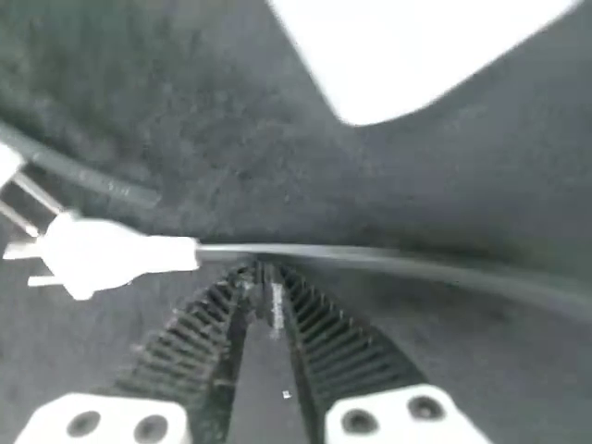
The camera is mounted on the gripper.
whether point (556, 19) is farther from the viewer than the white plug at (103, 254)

no

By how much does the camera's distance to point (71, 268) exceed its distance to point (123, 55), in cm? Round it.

3 centimetres

